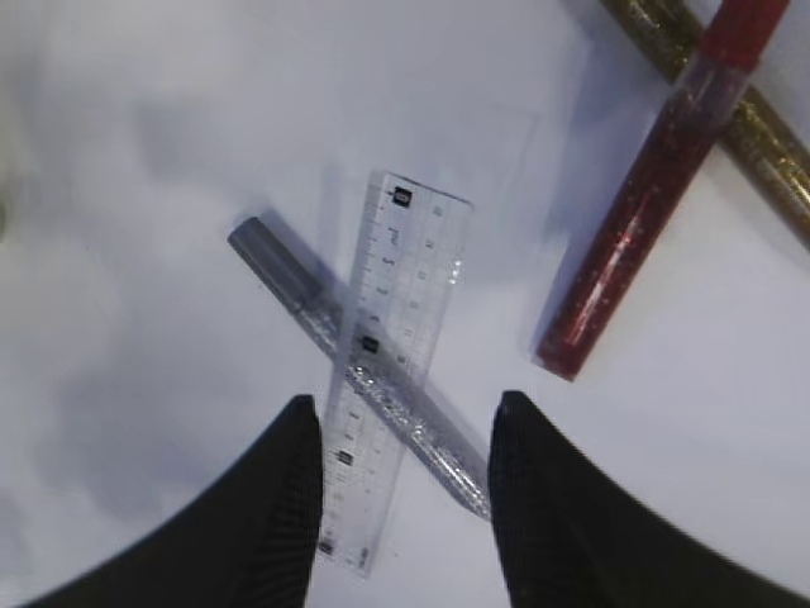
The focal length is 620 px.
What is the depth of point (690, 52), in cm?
14.7
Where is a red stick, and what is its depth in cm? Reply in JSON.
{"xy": [658, 203], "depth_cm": 15.7}
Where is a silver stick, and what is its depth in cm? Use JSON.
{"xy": [317, 304], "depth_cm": 20.4}
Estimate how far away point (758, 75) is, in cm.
15.8
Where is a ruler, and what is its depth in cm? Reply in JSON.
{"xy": [392, 329], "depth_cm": 21.0}
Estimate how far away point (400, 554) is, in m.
0.242
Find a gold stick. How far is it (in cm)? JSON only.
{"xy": [760, 133], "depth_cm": 15.2}
